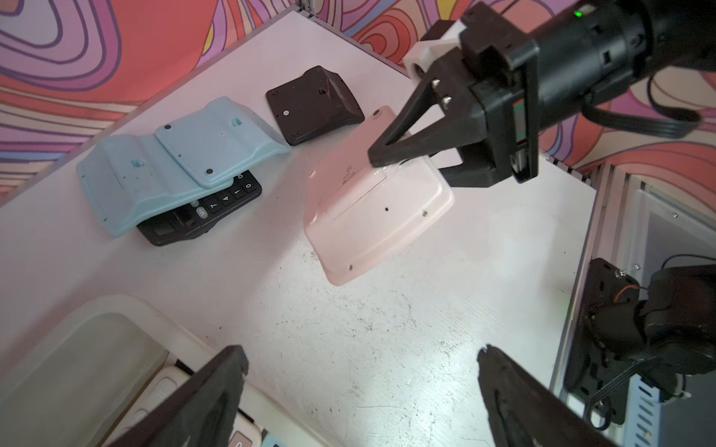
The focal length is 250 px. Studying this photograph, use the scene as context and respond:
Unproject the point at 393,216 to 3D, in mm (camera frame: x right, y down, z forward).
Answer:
(25, -2, 180)

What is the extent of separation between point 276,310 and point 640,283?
0.54 metres

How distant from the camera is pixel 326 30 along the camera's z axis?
0.54m

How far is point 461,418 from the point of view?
0.29m

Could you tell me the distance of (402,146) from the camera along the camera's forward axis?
0.17 metres

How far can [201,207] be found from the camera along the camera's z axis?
324 millimetres

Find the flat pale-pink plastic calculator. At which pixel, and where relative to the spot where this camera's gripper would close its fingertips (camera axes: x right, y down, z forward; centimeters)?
[371,216], offset (0.9, -5.2, 8.9)

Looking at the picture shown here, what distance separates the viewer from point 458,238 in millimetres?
379

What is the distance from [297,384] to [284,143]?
1.018 feet

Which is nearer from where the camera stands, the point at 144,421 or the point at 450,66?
the point at 144,421

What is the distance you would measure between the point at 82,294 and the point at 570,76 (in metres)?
0.50

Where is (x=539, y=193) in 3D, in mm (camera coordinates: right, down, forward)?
(309, -42, 431)

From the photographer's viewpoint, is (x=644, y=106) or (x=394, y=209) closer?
(x=394, y=209)

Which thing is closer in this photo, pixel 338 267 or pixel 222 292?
pixel 338 267

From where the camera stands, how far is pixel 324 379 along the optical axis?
289mm

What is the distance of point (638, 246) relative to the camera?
0.41 meters

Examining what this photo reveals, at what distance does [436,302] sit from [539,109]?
253mm

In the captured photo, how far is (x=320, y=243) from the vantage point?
0.659 ft
